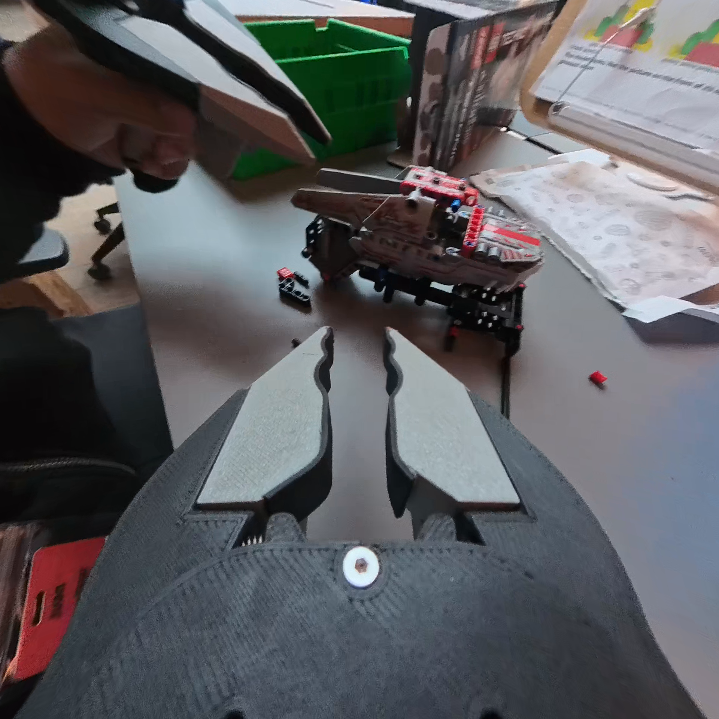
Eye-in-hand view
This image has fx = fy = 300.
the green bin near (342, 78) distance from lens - 35.1 cm
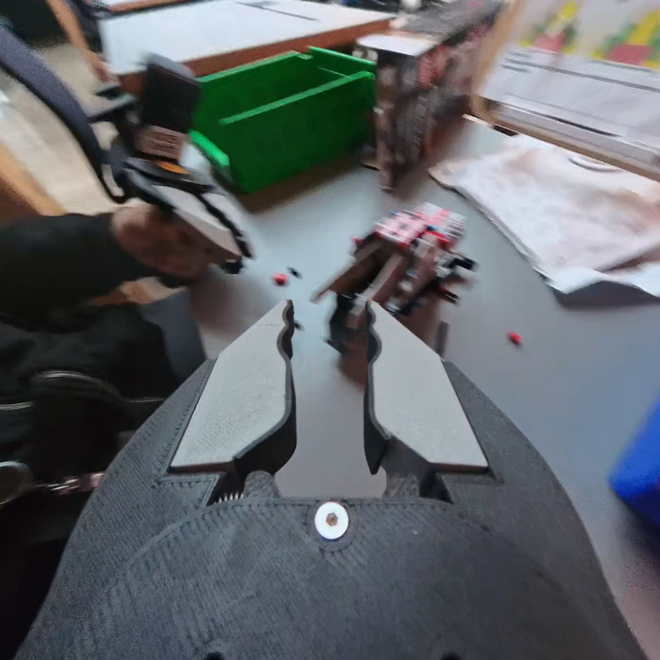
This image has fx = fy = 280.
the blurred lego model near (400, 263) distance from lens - 21.5 cm
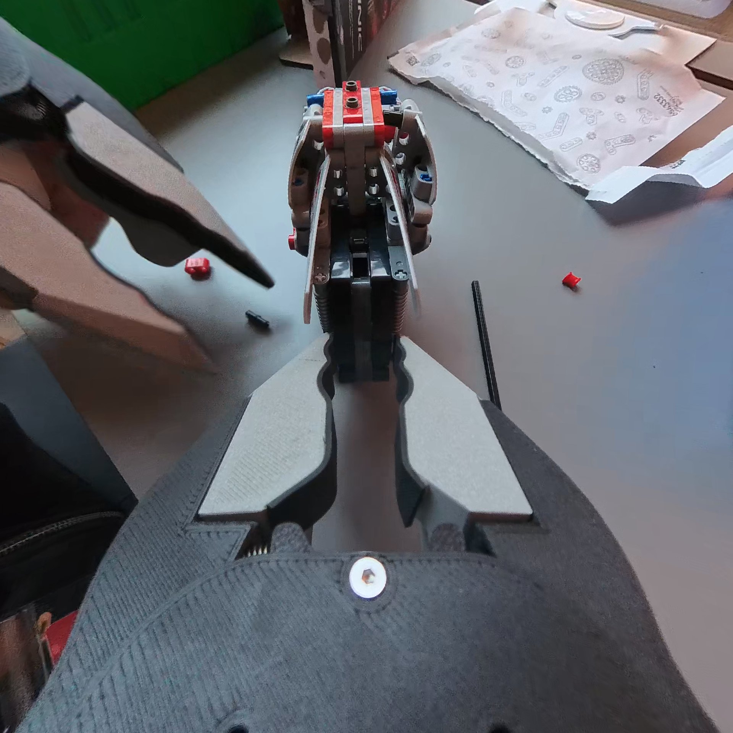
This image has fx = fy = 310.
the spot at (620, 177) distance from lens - 22.3 cm
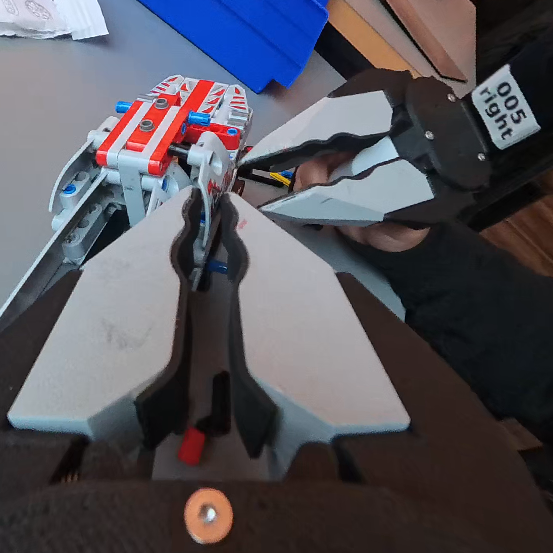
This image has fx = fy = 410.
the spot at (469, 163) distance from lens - 24.7 cm
